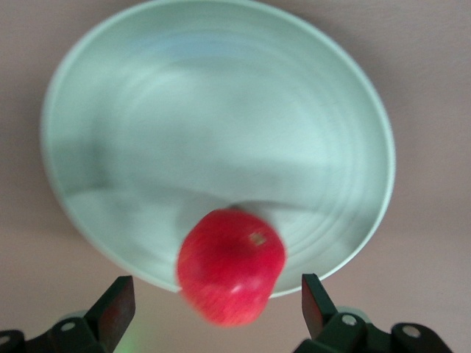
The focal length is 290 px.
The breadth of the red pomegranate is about 0.062 m.
